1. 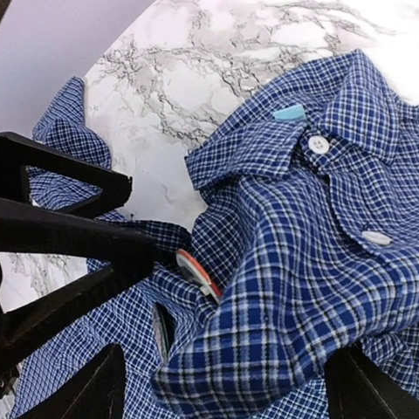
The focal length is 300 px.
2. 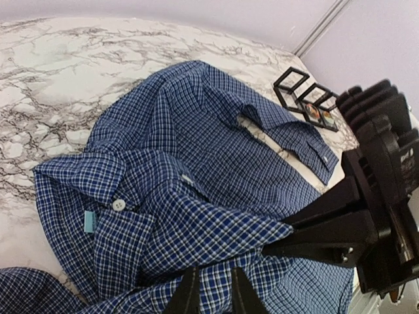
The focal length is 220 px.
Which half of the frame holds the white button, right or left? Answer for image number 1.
Right.
